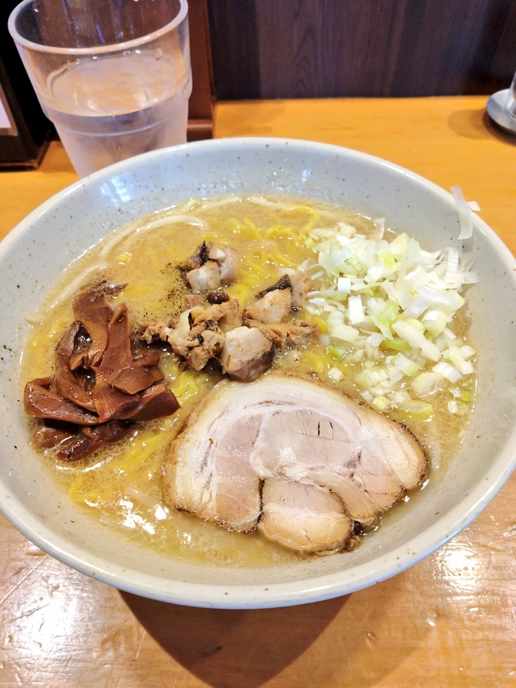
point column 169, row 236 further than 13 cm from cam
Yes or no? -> Yes
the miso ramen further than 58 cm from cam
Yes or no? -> No
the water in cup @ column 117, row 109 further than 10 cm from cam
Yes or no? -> Yes
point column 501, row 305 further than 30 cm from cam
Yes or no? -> No
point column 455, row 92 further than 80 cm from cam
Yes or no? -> No
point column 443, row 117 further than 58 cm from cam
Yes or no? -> No
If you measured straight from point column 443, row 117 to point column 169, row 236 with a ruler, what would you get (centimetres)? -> 19.4
